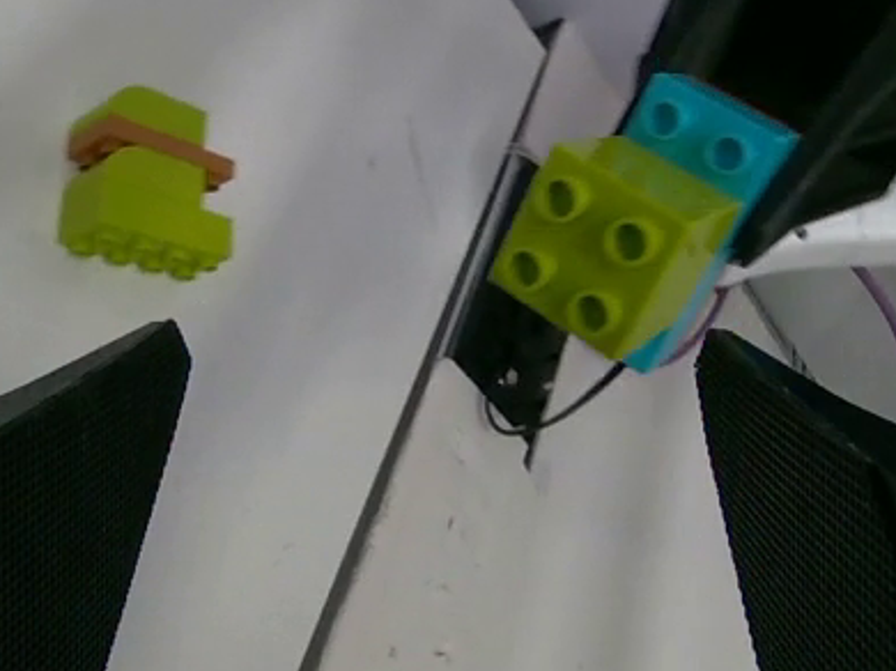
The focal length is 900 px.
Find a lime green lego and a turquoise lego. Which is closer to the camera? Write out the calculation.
Lime green lego: pixel (616, 235), depth ≈ 16.6 cm
Turquoise lego: pixel (692, 125), depth ≈ 19.4 cm
Comparison: 16.6 < 19.4
Answer: lime green lego
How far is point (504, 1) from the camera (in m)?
0.740
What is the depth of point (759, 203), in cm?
20.1
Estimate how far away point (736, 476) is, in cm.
12.8
